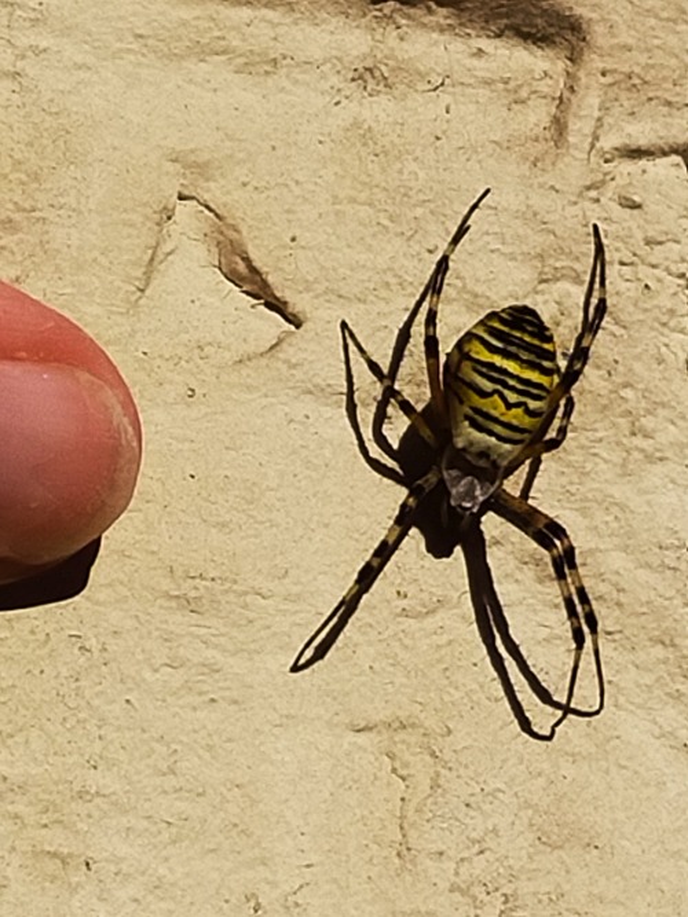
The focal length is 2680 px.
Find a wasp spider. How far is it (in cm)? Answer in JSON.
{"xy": [476, 444], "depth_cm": 17.1}
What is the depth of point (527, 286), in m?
0.17
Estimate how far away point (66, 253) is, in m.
0.17
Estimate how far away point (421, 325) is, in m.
0.17
